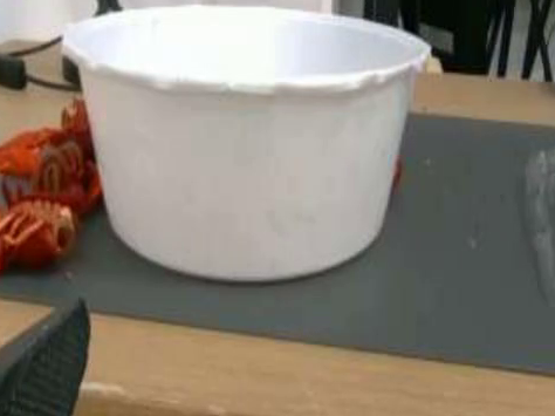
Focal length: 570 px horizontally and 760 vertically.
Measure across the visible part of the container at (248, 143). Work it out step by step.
Physical size ≈ 17.1 cm
Opposite edges: (95, 141), (398, 146)
Size in the image = √((398 - 95)² + (146 - 141)²) = 303 px
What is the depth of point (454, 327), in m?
0.29
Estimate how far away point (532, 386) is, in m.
0.26
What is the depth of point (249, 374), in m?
0.26
